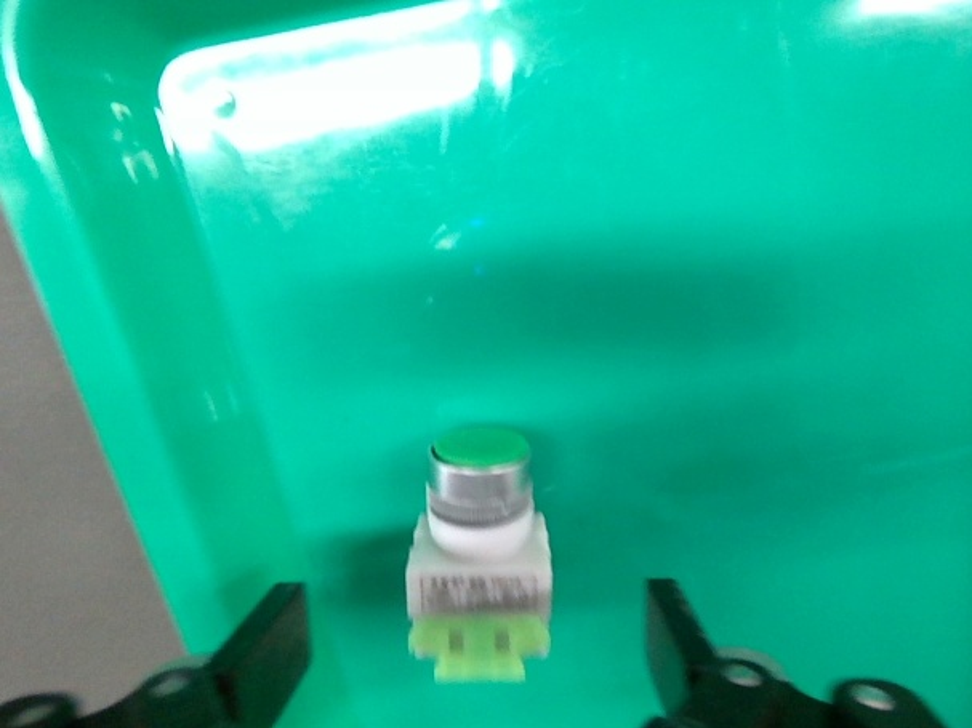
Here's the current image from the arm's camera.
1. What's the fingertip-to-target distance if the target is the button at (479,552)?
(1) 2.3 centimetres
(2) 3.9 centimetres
(1) 2.3 centimetres
